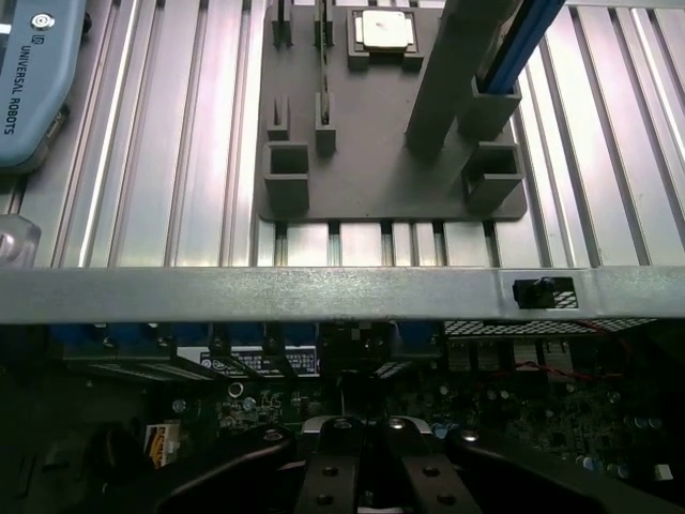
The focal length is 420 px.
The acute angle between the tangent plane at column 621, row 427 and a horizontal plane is 3 deg.
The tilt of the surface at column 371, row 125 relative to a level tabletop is 1 deg.
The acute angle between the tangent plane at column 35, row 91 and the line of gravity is 88 deg.
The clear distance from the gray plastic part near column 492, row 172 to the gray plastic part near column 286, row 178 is 11.5 centimetres.
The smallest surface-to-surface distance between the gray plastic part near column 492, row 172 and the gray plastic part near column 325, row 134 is 9.9 centimetres.
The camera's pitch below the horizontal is 69 deg.
